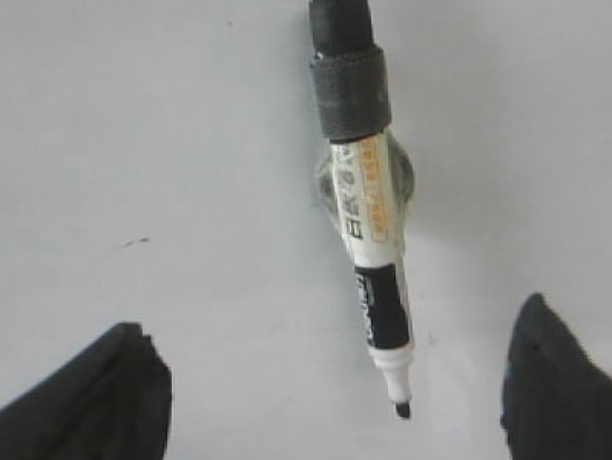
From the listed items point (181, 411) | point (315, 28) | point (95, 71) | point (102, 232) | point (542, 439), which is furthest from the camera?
point (181, 411)

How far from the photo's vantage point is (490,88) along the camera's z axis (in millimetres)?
223

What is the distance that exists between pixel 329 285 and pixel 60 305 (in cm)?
9.2

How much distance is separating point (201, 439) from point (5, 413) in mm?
201

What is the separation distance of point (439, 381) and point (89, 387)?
0.191 meters

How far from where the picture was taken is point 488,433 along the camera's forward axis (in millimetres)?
278

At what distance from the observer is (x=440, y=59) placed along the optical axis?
0.220 meters

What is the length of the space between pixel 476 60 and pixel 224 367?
0.444 ft

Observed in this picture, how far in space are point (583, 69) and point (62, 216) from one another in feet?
0.554

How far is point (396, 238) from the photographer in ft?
0.726

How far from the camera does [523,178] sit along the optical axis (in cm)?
23.5

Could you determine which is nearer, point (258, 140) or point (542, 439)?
point (542, 439)

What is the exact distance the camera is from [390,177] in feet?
0.710

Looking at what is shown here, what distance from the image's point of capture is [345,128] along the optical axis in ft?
0.680

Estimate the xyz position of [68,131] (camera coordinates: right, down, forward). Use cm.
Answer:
(-7.3, -3.1, 23.5)

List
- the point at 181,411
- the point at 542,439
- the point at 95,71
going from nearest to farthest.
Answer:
1. the point at 542,439
2. the point at 95,71
3. the point at 181,411

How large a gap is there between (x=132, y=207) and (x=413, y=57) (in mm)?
101

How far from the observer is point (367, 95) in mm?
203

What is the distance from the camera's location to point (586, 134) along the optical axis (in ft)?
0.747

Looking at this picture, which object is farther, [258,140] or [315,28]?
[258,140]

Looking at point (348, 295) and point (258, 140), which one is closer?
point (258, 140)

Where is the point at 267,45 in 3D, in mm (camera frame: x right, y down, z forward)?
(-11, -54, 220)

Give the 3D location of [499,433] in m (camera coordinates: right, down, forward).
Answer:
(0.071, 0.075, 0.278)
